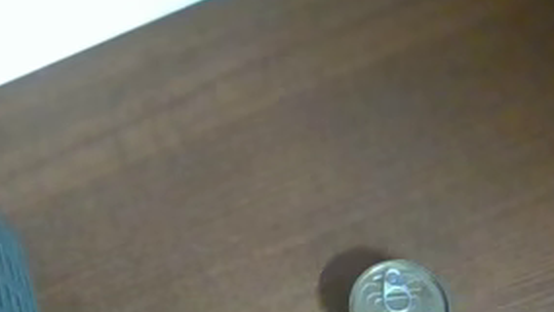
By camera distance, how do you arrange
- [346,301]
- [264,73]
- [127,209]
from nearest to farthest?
[346,301] < [127,209] < [264,73]

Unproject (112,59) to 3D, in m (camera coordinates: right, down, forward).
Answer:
(-0.173, -0.101, 0.656)

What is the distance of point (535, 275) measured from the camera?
21.47 inches

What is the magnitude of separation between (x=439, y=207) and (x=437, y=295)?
0.093 meters

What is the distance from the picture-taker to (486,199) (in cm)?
57.6

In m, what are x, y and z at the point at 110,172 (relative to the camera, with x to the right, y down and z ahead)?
(-0.162, 0.016, 0.598)

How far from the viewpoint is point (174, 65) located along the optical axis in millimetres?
651

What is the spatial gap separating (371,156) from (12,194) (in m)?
0.344

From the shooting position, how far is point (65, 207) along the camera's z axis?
1.911ft

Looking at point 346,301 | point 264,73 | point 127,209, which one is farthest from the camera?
point 264,73

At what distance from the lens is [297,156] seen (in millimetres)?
600

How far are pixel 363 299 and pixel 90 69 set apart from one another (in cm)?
36.3

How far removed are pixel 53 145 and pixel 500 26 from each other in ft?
1.471

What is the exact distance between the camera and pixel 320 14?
26.44 inches

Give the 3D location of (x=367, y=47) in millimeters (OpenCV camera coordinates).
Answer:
(85, -104, 651)

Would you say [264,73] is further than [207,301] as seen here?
Yes

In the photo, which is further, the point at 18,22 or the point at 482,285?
the point at 18,22

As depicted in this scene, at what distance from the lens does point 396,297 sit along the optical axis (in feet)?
1.663

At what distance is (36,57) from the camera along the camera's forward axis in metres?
0.643

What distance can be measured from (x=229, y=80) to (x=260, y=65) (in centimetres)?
3.5

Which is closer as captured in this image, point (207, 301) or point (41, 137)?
point (207, 301)

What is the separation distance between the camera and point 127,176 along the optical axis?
23.45 inches

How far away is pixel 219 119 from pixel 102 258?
175 mm
